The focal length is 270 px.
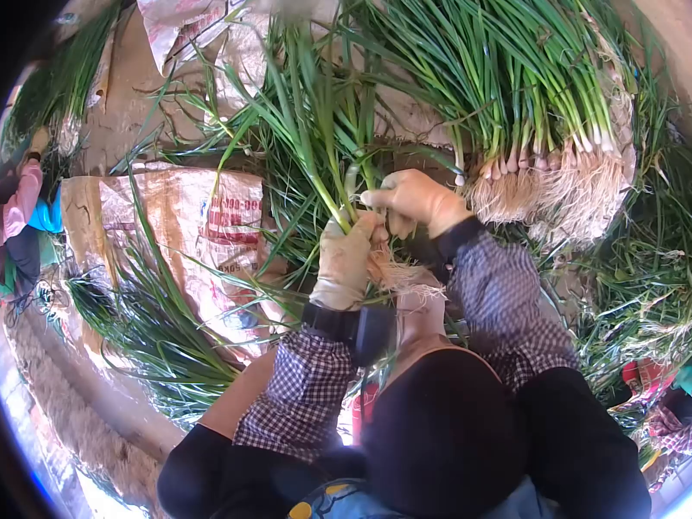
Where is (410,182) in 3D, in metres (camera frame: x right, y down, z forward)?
(0.079, -0.096, 0.313)

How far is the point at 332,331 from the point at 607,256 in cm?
64.9

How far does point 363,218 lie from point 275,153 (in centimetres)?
23.6

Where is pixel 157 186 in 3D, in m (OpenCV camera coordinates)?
(-0.442, -0.163, 0.484)

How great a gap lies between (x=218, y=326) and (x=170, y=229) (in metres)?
0.239

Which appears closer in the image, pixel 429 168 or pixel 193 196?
pixel 429 168

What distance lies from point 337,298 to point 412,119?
0.335 meters

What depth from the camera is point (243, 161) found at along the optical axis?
0.449m

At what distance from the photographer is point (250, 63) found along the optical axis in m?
0.404

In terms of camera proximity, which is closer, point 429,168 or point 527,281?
point 527,281

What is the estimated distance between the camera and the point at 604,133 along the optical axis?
0.197 meters

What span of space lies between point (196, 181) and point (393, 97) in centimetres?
40.7

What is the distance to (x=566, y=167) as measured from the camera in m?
0.245

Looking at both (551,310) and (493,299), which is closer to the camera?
(493,299)

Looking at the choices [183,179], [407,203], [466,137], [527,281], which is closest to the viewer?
[527,281]

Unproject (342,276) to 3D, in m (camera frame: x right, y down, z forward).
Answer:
(-0.003, 0.018, 0.280)

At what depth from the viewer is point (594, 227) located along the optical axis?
285 mm

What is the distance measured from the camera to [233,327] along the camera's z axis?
50.4 centimetres

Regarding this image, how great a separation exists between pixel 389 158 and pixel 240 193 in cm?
26.0

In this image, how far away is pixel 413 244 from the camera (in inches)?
12.96

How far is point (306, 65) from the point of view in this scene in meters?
0.327

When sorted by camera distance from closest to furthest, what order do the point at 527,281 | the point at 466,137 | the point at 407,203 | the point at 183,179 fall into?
the point at 527,281
the point at 407,203
the point at 466,137
the point at 183,179

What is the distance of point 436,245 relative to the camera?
0.311 m
